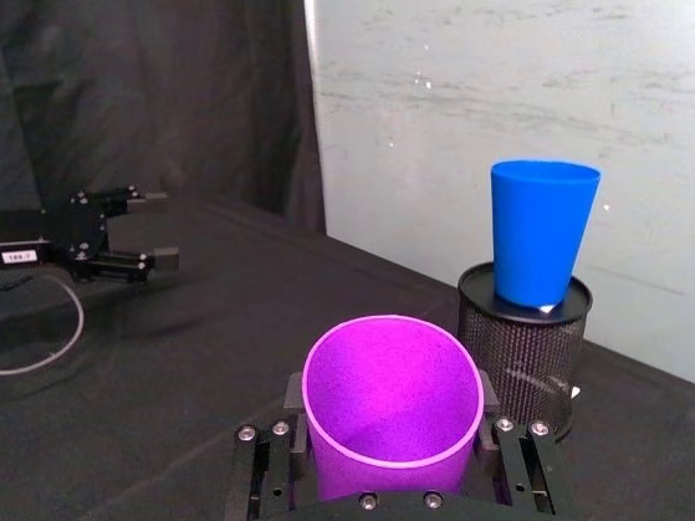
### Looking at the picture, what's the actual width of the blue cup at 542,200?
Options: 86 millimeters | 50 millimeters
50 millimeters

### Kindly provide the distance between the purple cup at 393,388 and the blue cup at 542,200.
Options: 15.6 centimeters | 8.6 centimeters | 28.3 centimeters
15.6 centimeters

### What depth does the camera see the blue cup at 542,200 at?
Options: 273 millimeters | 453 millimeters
273 millimeters

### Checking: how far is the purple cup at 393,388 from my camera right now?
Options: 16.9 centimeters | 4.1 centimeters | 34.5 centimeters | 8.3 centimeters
16.9 centimeters

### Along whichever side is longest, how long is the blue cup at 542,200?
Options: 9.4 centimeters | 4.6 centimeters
9.4 centimeters

